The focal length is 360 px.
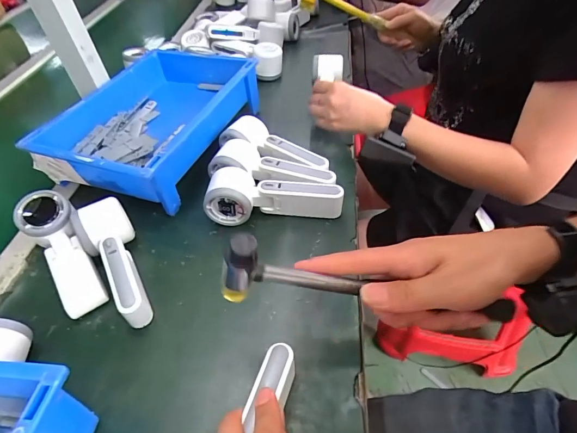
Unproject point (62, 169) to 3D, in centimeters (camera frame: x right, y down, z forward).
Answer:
(-30.8, -6.4, 49.4)

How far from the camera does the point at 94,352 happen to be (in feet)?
1.186

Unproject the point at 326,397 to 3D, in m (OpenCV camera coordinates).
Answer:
(0.033, 0.158, 0.317)

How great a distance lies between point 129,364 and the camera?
0.349 meters

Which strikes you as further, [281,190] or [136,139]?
[136,139]

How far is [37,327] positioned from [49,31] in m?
0.434

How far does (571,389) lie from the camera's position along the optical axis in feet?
1.636

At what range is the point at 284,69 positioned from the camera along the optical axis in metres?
0.740

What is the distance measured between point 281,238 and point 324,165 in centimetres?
11.2

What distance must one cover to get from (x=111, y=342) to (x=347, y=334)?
0.781ft

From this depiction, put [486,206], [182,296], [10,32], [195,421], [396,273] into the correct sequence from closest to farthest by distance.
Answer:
1. [396,273]
2. [195,421]
3. [182,296]
4. [486,206]
5. [10,32]

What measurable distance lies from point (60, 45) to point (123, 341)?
1.548ft

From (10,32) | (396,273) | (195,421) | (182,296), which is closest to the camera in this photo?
(396,273)

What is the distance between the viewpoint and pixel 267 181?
17.31 inches

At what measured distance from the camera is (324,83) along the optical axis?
0.525 m

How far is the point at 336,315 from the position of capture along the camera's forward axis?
1.215 feet

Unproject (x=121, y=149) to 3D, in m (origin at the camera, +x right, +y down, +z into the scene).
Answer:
(-0.241, -0.096, 0.523)

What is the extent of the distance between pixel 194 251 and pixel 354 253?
0.229 metres

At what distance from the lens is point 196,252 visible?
1.442 feet

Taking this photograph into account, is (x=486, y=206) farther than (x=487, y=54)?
Yes

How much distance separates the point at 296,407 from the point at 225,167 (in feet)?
0.924

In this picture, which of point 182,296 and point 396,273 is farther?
point 182,296

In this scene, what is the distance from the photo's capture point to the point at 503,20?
1.535 ft
